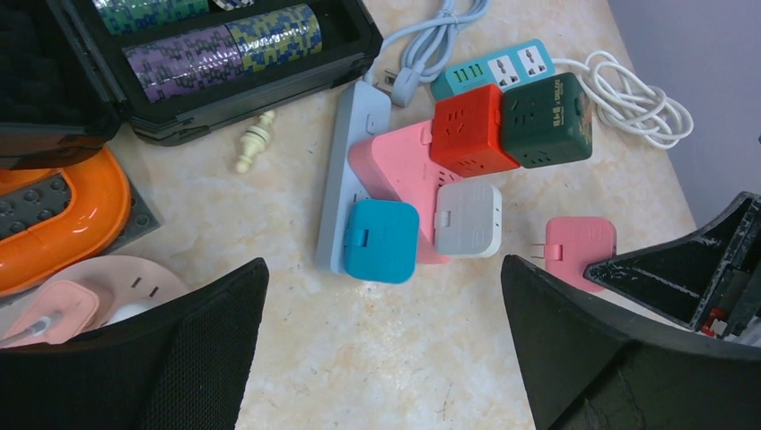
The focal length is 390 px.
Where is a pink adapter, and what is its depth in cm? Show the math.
Location: (580, 239)
Edge pixels: (544, 254), (614, 254)
Apparent size = 614 − 544 = 70 px
Actual size ≈ 5.8 cm
Distance = focal length × actual size / apparent size = 390 × 5.8 / 70 = 32.3 cm
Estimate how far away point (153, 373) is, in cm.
7.3
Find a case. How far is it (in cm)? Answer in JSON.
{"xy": [70, 80], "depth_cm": 23.8}
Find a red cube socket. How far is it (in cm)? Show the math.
Location: (466, 147)
Edge pixels: (433, 143), (499, 127)
Apparent size = √((499 − 433)² + (143 − 127)²) = 68 px
Actual size ≈ 5.9 cm
Distance = focal length × actual size / apparent size = 390 × 5.9 / 68 = 33.8 cm
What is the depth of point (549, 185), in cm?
46.5
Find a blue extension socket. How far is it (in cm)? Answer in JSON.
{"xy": [519, 64], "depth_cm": 44.2}
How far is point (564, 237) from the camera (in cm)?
34.9
